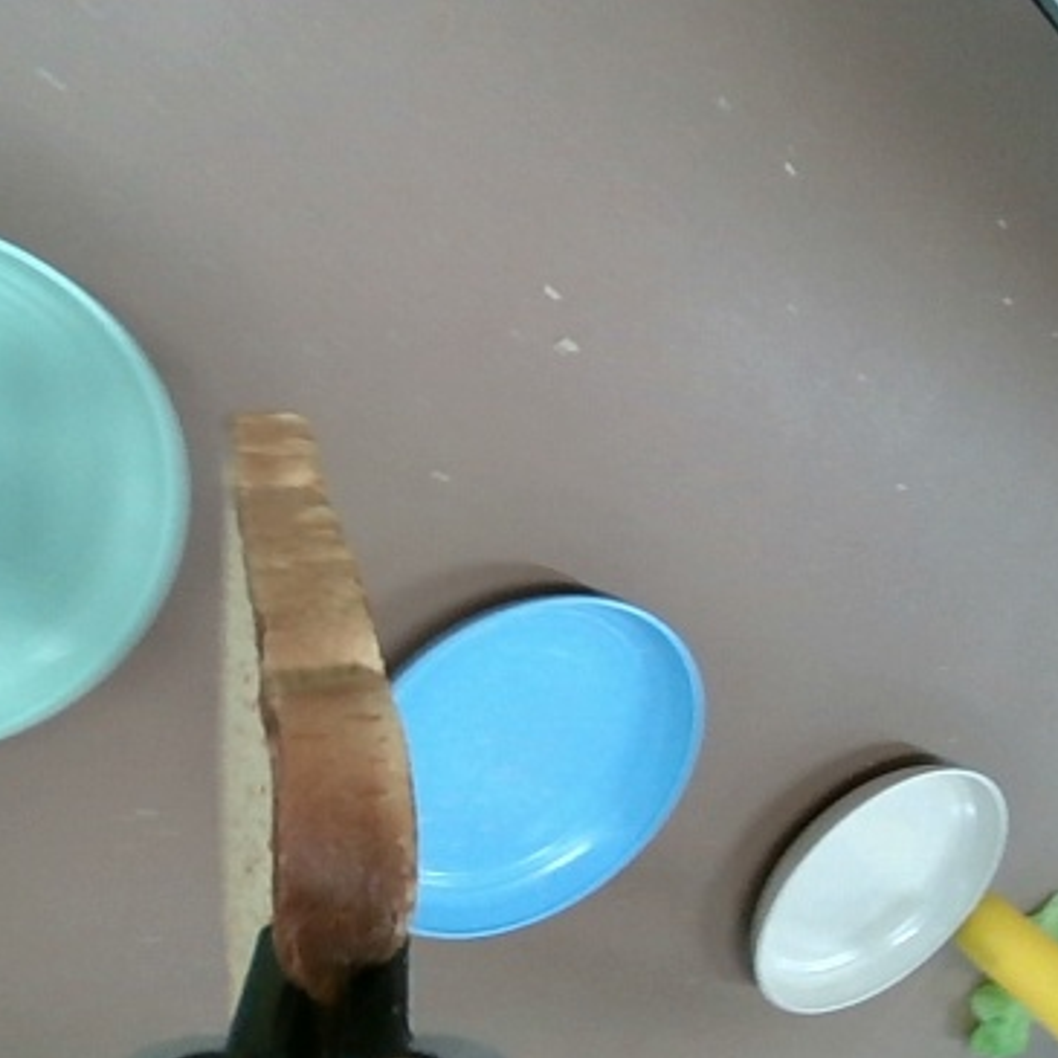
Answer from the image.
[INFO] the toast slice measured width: 0.017 metres
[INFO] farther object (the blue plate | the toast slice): The blue plate
